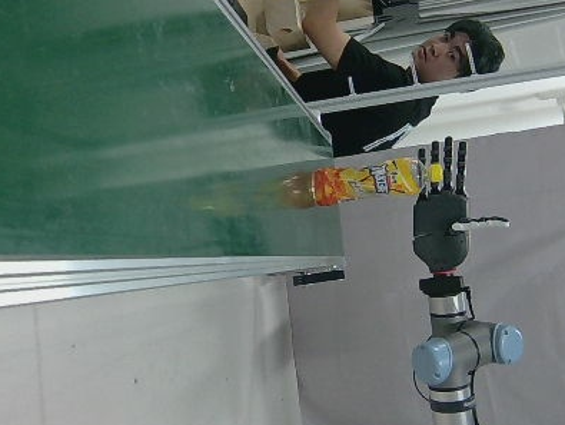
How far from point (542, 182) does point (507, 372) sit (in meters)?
0.487

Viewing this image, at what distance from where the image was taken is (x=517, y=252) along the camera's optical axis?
167.2 centimetres

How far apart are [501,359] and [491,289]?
44.6 cm

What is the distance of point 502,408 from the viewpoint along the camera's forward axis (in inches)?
65.26

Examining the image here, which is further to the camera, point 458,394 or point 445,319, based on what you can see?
point 445,319

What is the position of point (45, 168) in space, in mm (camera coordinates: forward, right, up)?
(305, -110, 21)

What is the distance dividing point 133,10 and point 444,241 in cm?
102.4

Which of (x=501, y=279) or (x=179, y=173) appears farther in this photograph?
(x=501, y=279)

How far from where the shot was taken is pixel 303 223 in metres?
1.026

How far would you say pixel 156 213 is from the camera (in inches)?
17.09

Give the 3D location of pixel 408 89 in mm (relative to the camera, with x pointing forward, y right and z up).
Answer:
(1750, 335, 328)

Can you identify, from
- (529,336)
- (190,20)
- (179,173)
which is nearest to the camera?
(179,173)

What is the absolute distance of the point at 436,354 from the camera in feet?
3.948

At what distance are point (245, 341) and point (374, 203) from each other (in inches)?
23.12

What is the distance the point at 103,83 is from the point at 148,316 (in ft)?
1.859

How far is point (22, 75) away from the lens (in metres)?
0.295

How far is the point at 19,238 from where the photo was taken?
0.280 m

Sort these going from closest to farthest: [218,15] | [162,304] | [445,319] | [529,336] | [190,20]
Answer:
[190,20]
[218,15]
[162,304]
[445,319]
[529,336]

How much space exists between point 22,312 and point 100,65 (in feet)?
1.101

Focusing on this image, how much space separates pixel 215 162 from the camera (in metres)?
0.587

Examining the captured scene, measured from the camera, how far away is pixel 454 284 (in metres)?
1.330

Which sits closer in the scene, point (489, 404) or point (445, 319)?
point (445, 319)

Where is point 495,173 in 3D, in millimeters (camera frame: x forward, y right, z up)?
(1696, 549, 100)
